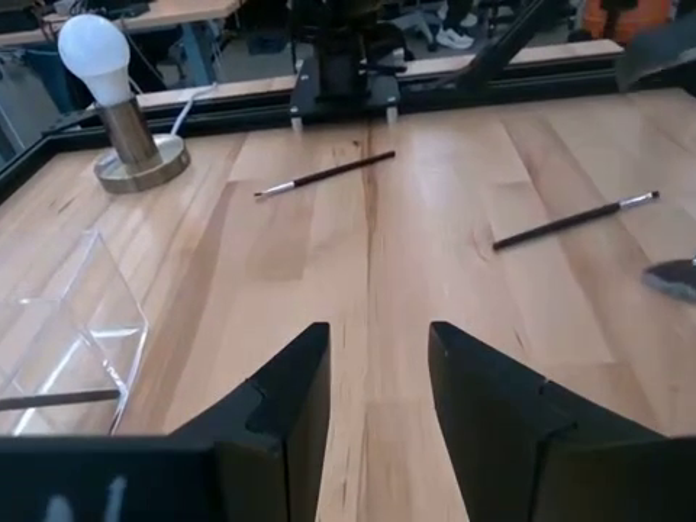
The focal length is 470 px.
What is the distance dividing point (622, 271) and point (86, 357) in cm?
34.8

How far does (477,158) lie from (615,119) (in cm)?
15.2

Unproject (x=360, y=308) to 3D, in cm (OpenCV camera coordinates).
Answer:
(0.8, 3.0, 30.2)

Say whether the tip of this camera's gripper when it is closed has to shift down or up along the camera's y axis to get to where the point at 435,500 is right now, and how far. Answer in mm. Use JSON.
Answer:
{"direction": "down", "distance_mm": 86}

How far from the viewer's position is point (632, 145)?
1.372ft

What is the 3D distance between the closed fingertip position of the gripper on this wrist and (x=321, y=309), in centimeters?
19.7

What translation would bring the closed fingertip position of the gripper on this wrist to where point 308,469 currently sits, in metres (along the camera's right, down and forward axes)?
(-0.015, 0.014, -0.033)

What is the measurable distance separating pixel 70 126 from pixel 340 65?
35.0 cm

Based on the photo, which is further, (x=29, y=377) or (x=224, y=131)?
(x=224, y=131)

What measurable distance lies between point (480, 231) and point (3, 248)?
41.3 centimetres

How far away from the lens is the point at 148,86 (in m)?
2.106

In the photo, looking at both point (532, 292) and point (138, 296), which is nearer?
point (532, 292)

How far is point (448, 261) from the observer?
327mm

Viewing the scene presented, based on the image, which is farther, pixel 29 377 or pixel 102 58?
pixel 102 58

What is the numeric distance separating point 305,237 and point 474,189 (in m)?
0.147

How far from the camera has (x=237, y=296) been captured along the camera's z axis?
1.066ft

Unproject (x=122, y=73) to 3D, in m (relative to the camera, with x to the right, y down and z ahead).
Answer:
(-0.210, -0.175, 0.432)

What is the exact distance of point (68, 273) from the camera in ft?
1.218

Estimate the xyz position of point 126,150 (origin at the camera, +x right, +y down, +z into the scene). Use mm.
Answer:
(-222, -111, 466)

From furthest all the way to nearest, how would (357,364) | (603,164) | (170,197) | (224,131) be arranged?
(224,131)
(170,197)
(603,164)
(357,364)

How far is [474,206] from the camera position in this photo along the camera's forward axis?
0.373m

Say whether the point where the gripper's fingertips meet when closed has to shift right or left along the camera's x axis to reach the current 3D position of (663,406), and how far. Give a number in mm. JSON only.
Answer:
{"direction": "right", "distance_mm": 144}

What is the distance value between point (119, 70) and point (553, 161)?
1.313 feet

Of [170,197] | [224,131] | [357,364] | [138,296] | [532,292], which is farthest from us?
[224,131]

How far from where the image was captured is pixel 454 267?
321 millimetres

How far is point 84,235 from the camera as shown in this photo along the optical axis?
15.75 inches

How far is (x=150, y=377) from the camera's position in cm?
27.8
